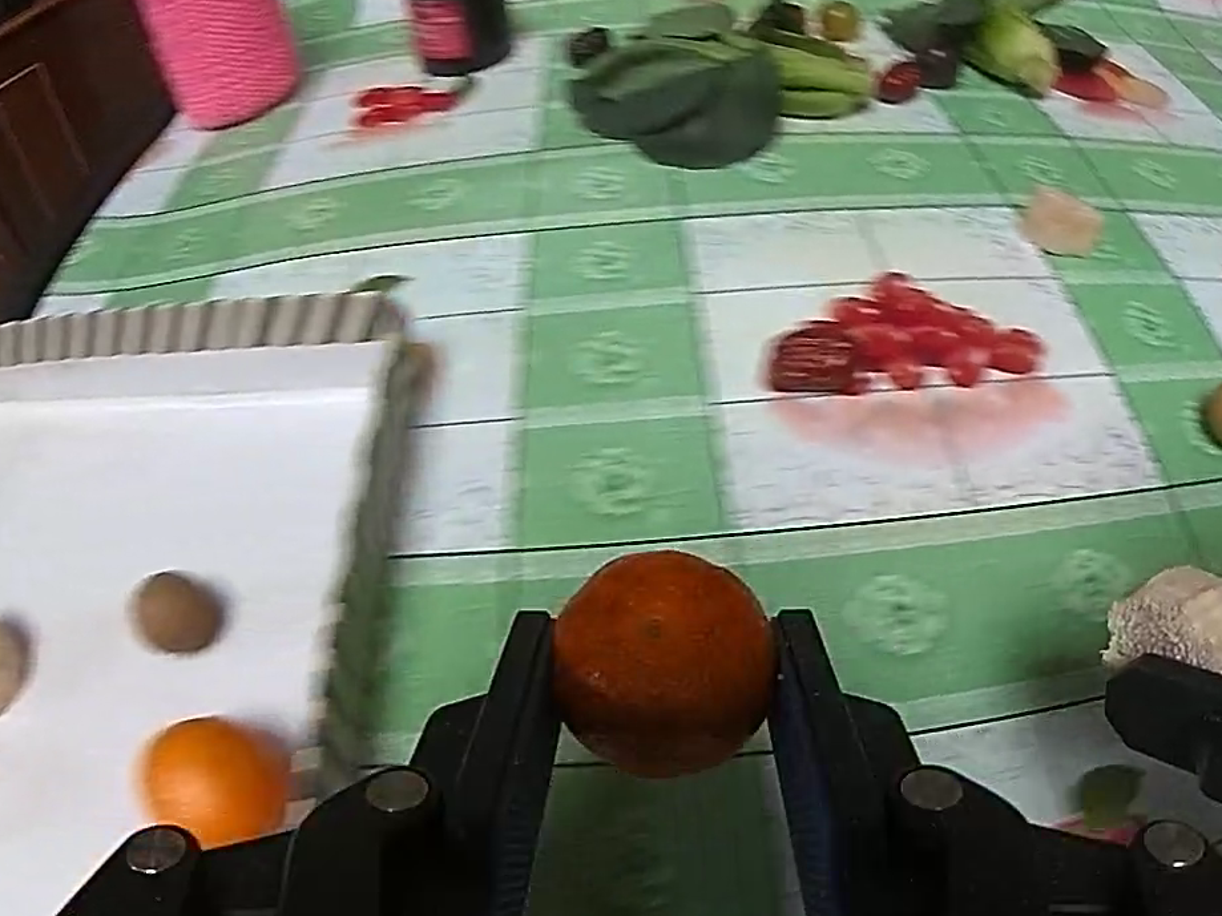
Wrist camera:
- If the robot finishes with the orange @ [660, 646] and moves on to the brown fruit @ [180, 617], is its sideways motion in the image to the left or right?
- Left
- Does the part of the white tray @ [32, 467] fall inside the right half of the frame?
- No
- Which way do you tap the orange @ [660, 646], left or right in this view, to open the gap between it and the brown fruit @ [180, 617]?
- Right
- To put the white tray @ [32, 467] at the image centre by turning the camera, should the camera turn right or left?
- Left
